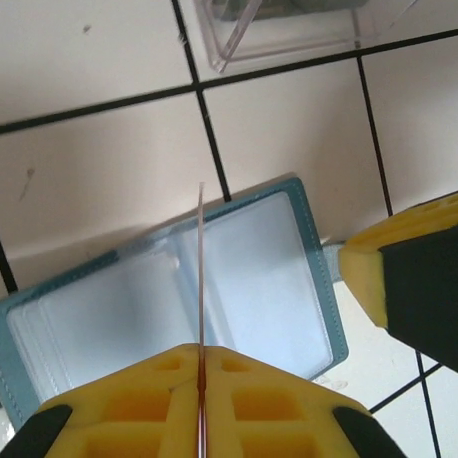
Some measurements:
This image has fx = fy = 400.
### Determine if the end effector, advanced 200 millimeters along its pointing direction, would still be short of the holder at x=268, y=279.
No.

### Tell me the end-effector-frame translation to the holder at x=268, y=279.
Right by 3.4 centimeters, down by 4.1 centimeters and forward by 9.4 centimeters.

